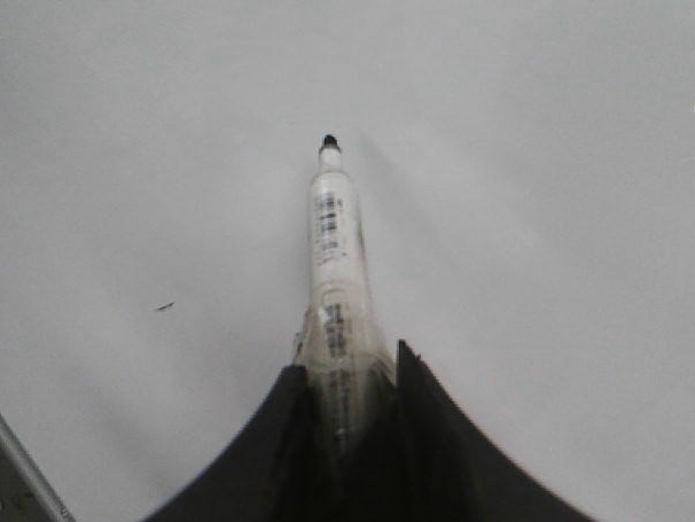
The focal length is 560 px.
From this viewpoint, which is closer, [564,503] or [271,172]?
[564,503]

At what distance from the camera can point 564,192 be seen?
174 millimetres

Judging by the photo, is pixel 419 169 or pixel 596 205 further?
pixel 419 169

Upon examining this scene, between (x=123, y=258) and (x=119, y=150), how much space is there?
5.3cm

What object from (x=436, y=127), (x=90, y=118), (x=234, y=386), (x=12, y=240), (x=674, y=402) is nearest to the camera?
(x=674, y=402)

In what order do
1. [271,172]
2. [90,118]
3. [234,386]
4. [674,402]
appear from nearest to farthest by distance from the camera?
[674,402], [271,172], [234,386], [90,118]

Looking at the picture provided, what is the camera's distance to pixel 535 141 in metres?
0.176

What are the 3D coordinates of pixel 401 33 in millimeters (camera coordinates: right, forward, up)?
(19, 193, 77)

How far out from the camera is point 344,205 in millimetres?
199

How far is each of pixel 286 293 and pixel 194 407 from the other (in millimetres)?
83

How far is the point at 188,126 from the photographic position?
0.246 metres

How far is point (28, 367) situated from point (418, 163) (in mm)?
272

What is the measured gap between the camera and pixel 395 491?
72 millimetres

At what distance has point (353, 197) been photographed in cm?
20.7

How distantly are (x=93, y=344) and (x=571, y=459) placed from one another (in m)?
0.240

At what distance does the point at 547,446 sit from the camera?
0.619 ft

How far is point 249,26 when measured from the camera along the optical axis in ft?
0.729

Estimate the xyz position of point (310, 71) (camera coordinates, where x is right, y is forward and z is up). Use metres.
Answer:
(-0.014, 0.212, 0.071)

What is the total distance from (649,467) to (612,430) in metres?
0.014

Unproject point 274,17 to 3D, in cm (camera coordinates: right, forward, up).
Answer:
(-2.8, 21.6, 9.3)

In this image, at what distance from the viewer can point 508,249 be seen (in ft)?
0.608
